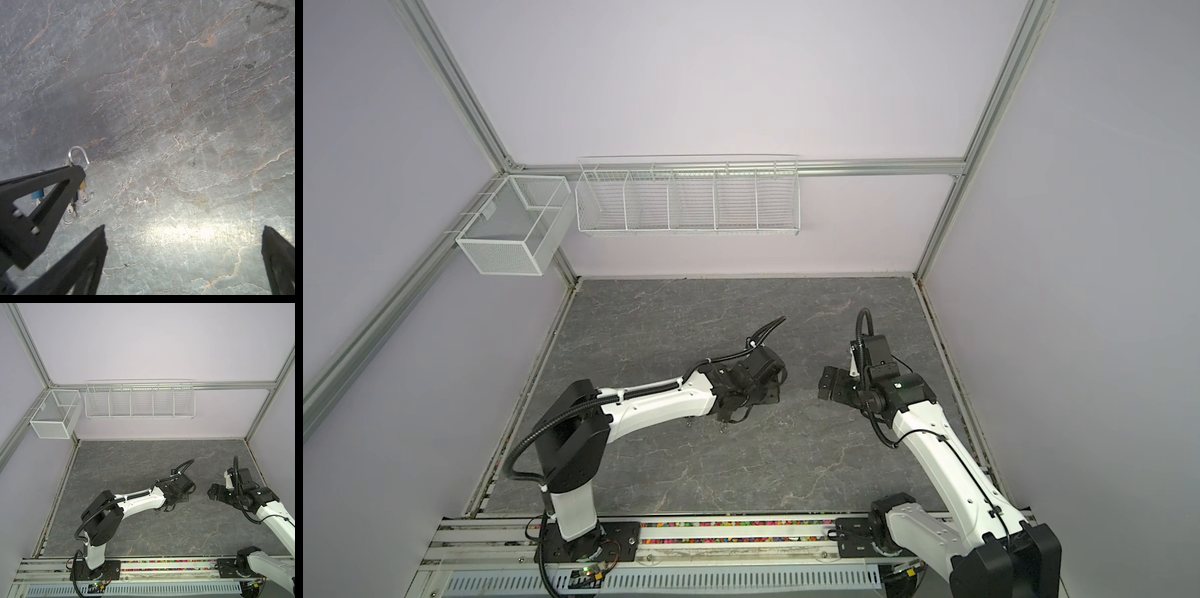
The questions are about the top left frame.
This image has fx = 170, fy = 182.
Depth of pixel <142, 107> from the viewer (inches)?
10.7
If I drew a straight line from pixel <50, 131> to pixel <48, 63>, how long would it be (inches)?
5.1
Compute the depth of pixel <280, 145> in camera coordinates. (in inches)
6.8
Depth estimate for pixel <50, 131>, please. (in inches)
14.9
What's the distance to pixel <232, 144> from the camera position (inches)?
7.9
